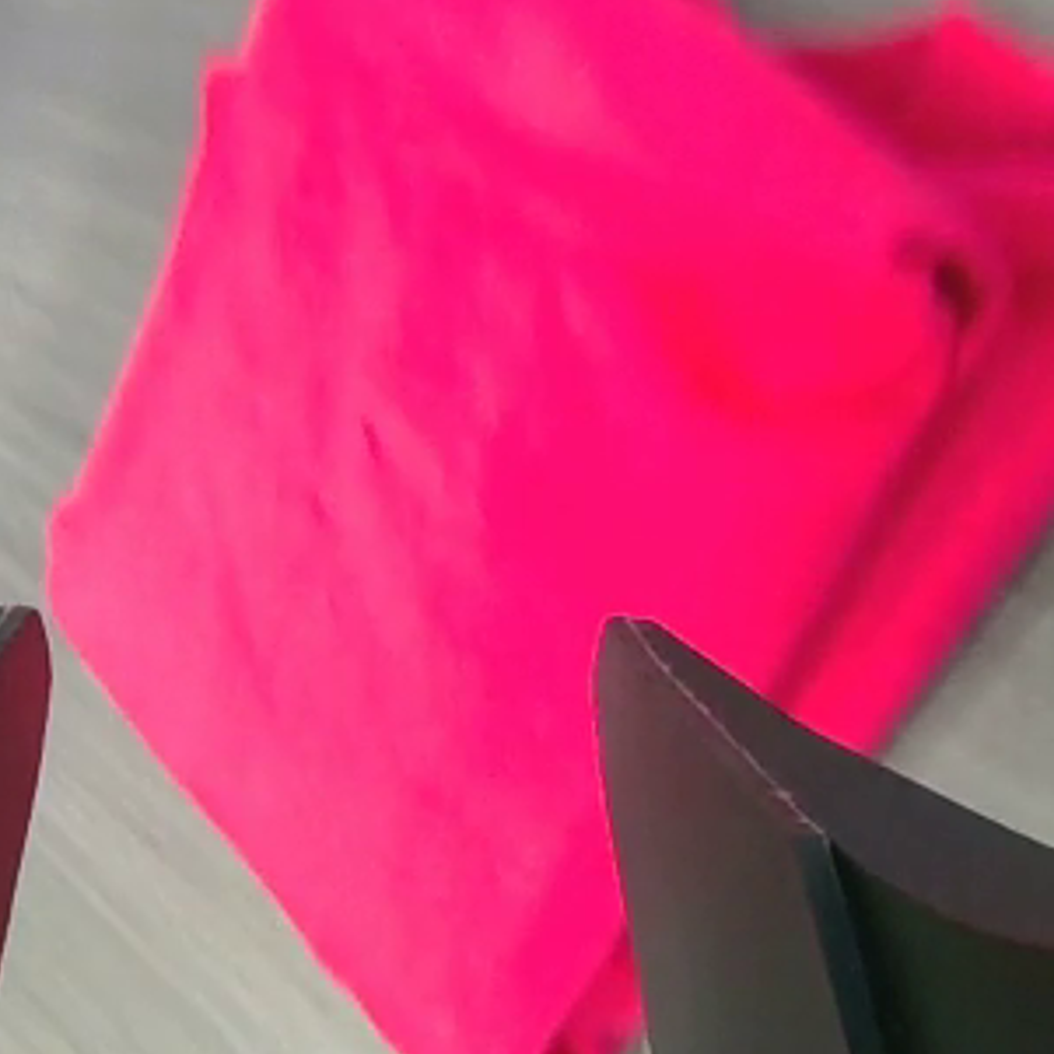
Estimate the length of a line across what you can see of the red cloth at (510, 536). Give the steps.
Physical size ≈ 18.9 cm
Endpoints: (305, 935), (763, 45)
Apparent size = √((763 - 305)² + (935 - 45)²) = 1001 px
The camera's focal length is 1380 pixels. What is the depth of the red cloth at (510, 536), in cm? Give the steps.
Distance = focal length · physical size / apparent size = 1380 · 18.9 / 1001 = 26.1 cm
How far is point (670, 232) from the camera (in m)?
0.23
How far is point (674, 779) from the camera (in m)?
0.12
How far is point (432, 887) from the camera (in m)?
0.26
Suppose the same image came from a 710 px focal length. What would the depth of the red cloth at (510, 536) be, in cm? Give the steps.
Distance = focal length · physical size / apparent size = 710 · 18.9 / 1001 = 13.4 cm
